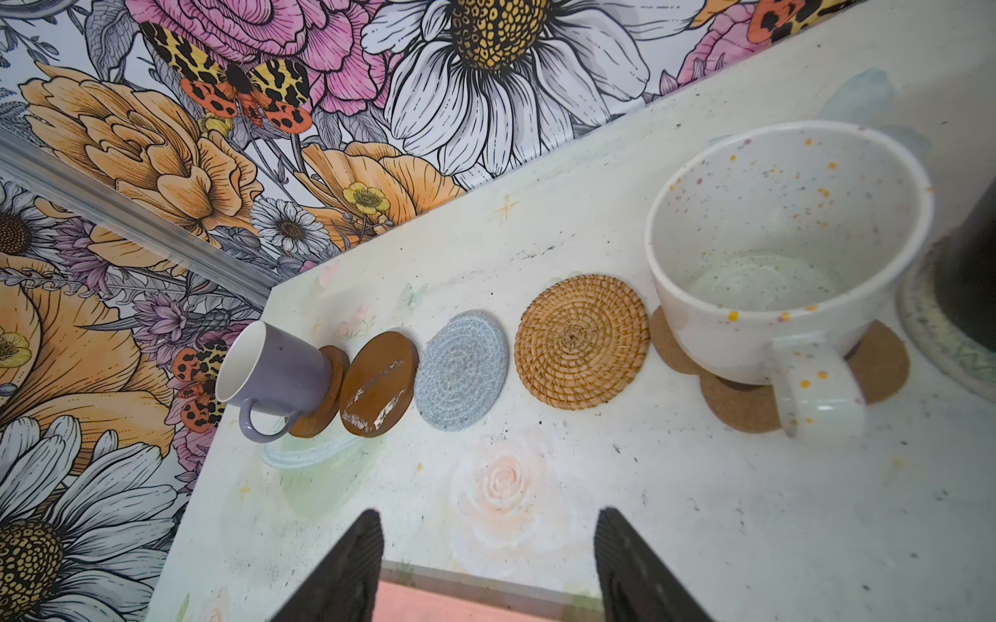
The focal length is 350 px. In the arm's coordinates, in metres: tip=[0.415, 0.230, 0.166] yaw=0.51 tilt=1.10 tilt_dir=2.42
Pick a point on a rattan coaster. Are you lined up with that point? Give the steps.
Rattan coaster: at (582, 342)
Spot straight below the gripper: (626, 536)
Gap right in the picture ≈ -0.007 m
Gap up in the picture ≈ 0.123 m
Picture right, in the arm's axes = (cos(yaw), sin(yaw)) = (cos(0.51), sin(0.51)) = (0.873, 0.488)
Picture up, in the arm's axes = (-sin(yaw), cos(yaw)) = (-0.488, 0.873)
Move = gap right · picture right + gap up · picture up = -0.007 · (0.873, 0.488) + 0.123 · (-0.488, 0.873) = (-0.066, 0.104) m
New position = tip + move = (0.415, 0.230) + (-0.066, 0.104) = (0.349, 0.334) m
Distance to move = √((-0.066)² + 0.104²) = 0.123 m
Lined up (within 0.02 m)? 0.123 ≥ 0.02, so no
